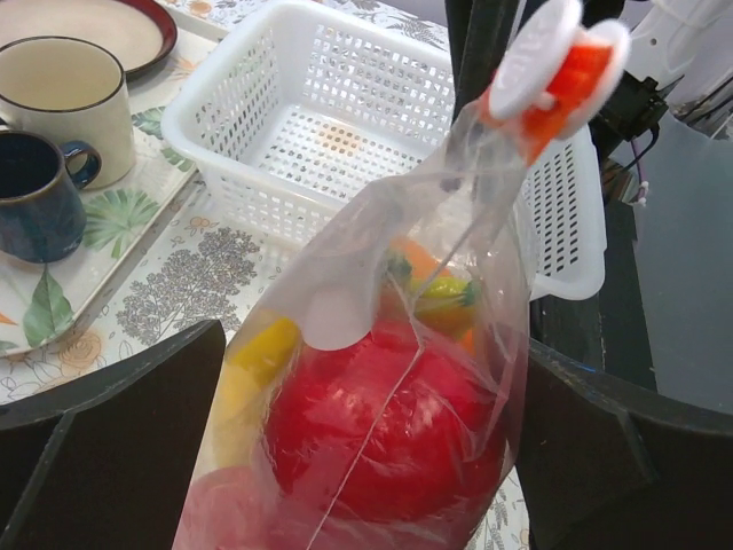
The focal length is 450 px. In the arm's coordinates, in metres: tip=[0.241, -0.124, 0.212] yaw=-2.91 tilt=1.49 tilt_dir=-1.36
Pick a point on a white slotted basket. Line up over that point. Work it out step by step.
White slotted basket: pixel (314, 102)
Where the gripper would land: (289, 467)
Gap right in the image ≈ -0.012 m (measured parallel to the ground, though from here the point appears right of the landing spot)
Gap up in the image ≈ 0.390 m
Image right, in the arm's axes = (cos(yaw), sin(yaw)) = (cos(-2.91), sin(-2.91)) = (-0.973, -0.230)
Image up, in the arm's axes = (-sin(yaw), cos(yaw)) = (0.230, -0.973)
Move = gap right × image right + gap up × image up = -0.012 × (-0.973, -0.230) + 0.390 × (0.230, -0.973) = (0.101, -0.377) m
Goal = tip + move = (0.241, -0.124) + (0.101, -0.377) = (0.342, -0.501) m
Distance to move = √(0.101² + (-0.377)²) = 0.390 m
Lined up before moving (within 0.02 m)? 0.390 ≥ 0.02, so no
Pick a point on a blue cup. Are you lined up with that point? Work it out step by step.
Blue cup: pixel (41, 211)
Where the gripper would land: (289, 467)
Gap right in the image ≈ -0.184 m
Gap up in the image ≈ 0.131 m
Image right, in the arm's axes = (cos(yaw), sin(yaw)) = (cos(-2.91), sin(-2.91)) = (-0.973, -0.230)
Image up, in the arm's axes = (-sin(yaw), cos(yaw)) = (0.230, -0.973)
Move = gap right × image right + gap up × image up = -0.184 × (-0.973, -0.230) + 0.131 × (0.230, -0.973) = (0.209, -0.085) m
Goal = tip + move = (0.241, -0.124) + (0.209, -0.085) = (0.450, -0.209) m
Distance to move = √(0.209² + (-0.085)²) = 0.226 m
Lined up (within 0.02 m)? 0.226 ≥ 0.02, so no
